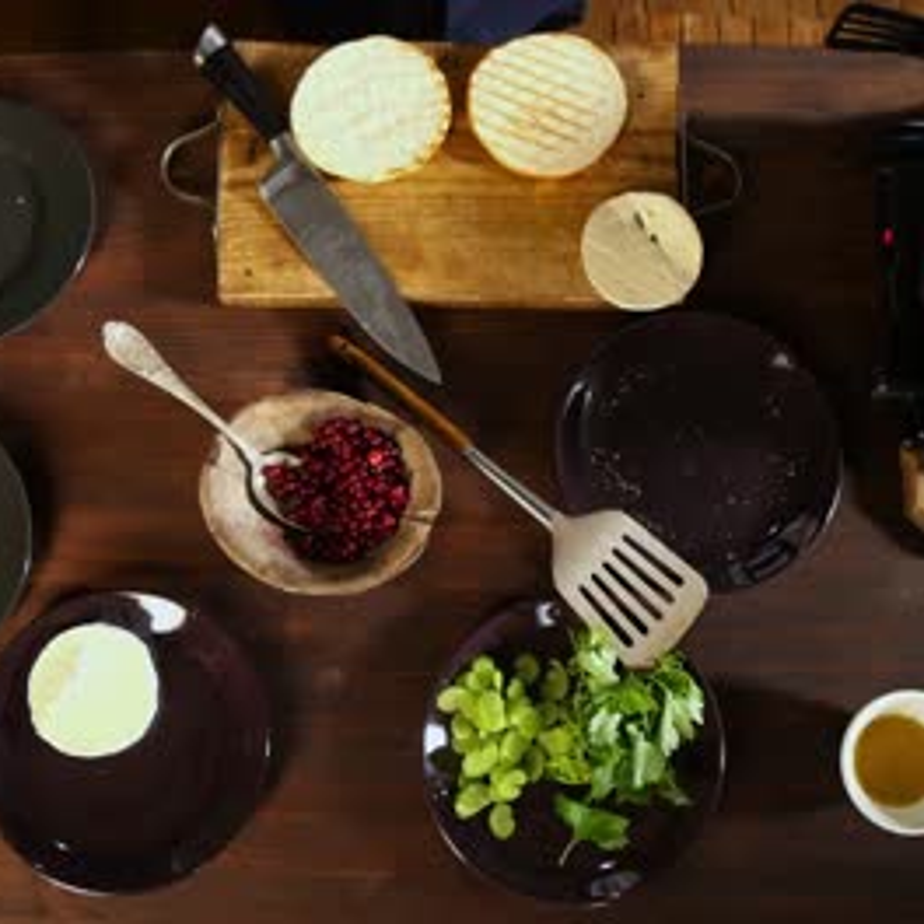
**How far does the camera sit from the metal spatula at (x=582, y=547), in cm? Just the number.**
132.5

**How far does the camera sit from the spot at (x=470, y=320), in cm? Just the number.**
142.2

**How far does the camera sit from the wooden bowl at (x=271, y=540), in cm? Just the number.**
135.2

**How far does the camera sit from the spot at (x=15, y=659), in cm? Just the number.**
135.9

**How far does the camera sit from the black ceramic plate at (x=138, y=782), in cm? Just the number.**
136.1

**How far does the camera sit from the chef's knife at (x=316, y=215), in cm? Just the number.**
138.4

